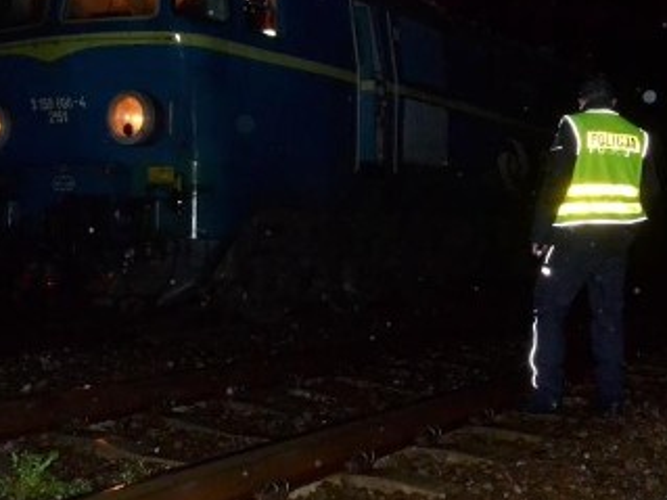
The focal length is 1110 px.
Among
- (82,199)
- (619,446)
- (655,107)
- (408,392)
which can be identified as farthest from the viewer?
(655,107)

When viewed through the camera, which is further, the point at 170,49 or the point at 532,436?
the point at 170,49

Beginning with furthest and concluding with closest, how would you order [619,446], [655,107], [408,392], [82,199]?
[655,107] → [82,199] → [408,392] → [619,446]

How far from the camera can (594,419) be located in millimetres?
6327

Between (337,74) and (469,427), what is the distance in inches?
179

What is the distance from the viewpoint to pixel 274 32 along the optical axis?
900 cm

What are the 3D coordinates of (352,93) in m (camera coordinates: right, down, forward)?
(0.17, -1.41, 9.92)

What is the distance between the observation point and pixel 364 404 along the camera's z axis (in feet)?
22.5

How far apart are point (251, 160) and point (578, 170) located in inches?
135

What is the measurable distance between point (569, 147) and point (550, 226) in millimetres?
465

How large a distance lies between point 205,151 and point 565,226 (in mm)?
3224

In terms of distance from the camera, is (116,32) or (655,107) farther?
(655,107)

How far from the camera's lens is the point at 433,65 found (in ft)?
36.3

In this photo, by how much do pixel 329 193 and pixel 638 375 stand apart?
10.5ft

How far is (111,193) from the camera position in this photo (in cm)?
845

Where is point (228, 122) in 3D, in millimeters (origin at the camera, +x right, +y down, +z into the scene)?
(-811, -992, 8597)

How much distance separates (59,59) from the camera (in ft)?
28.8

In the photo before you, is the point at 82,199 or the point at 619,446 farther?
the point at 82,199

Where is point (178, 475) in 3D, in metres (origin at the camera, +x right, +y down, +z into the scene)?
(-0.62, 0.90, 4.52)

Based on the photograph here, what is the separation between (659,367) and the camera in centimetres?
837

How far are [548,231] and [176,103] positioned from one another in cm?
333

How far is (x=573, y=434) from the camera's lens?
5903 mm

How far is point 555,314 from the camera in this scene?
638cm
